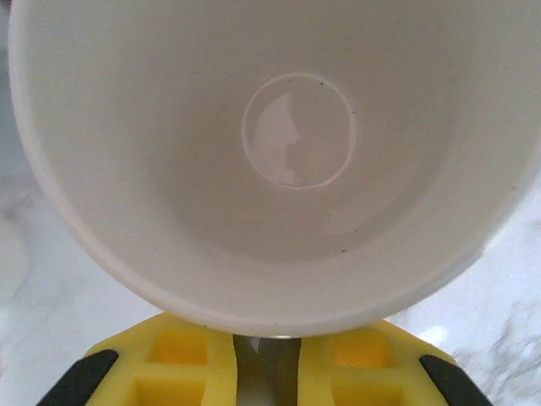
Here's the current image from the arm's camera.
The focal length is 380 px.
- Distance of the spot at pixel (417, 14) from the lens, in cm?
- 9 cm
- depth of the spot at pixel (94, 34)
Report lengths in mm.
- 73 mm
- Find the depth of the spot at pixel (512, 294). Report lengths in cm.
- 33 cm
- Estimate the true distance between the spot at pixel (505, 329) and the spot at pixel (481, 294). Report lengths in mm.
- 35 mm
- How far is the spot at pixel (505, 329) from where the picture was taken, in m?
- 0.32 m
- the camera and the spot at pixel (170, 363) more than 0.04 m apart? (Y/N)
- Y
